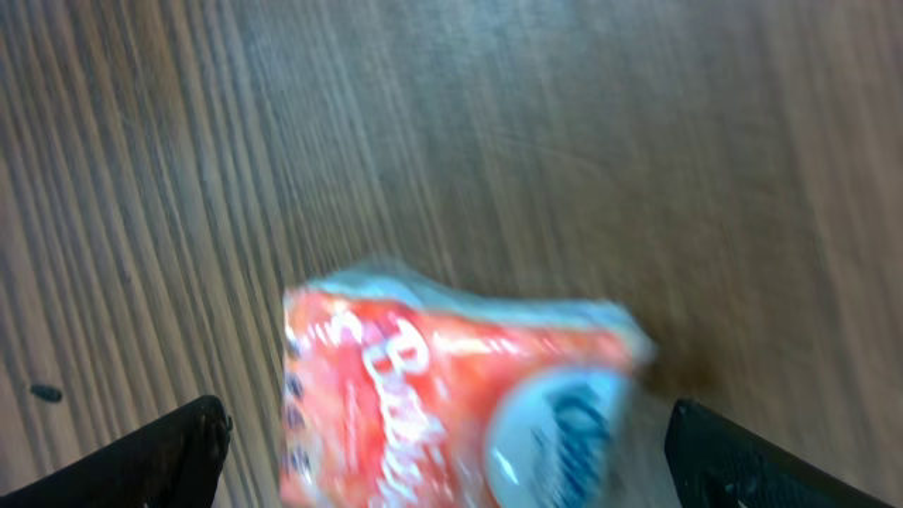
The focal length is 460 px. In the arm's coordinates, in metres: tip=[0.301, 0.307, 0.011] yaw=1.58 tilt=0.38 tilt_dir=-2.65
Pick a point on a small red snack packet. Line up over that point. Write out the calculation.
Small red snack packet: pixel (452, 402)
Going straight down, the gripper lands at: (446, 420)
Error right in the image ~ 0.003 m
Error up in the image ~ 0.009 m
Image right, in the arm's axes = (cos(yaw), sin(yaw)) = (cos(1.58), sin(1.58)) = (-0.009, 1.000)
Image up, in the arm's axes = (-sin(yaw), cos(yaw)) = (-1.000, -0.009)
Move = error right * image right + error up * image up = 0.003 * (-0.009, 1.000) + 0.009 * (-1.000, -0.009) = (-0.009, 0.003) m
Target = tip + move = (0.301, 0.307) + (-0.009, 0.003) = (0.292, 0.310) m
Distance to move = sqrt((-0.009)**2 + 0.003**2) = 0.009 m
Lined up before moving (within 0.02 m)? 0.009 < 0.02, so yes
